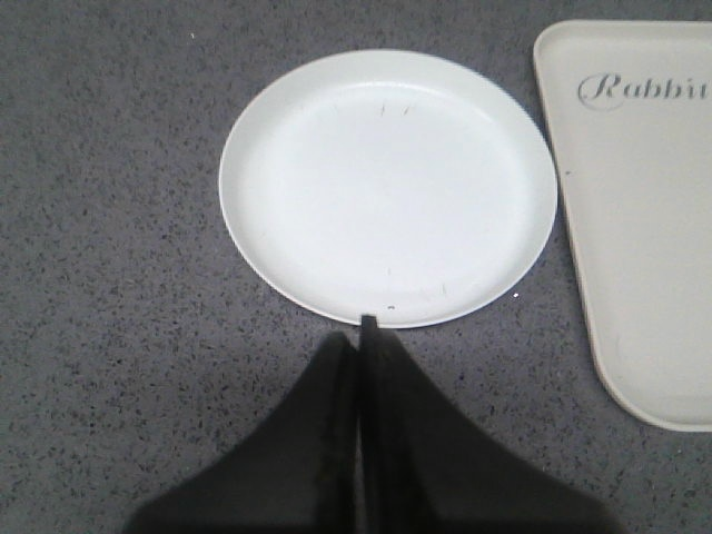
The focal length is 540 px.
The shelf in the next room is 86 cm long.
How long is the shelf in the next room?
The shelf in the next room is 86 cm long.
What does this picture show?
It shows an empty white dish and part of a cream tray on a dark speckled surface, with a dark gripper at the bottom edge.
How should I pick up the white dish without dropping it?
Grip it firmly by its raised rim and keep it level as you lift.
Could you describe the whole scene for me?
A plain, shallow white dish sits on a dark speckled surface. To its right is a cream-coloured tray with rounded corners and the word "Rabbit" on it, partly out of view. A dark, blurry gripper reaches in from the bottom of the picture.
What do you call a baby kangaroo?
A joey
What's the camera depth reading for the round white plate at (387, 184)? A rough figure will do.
319 millimeters
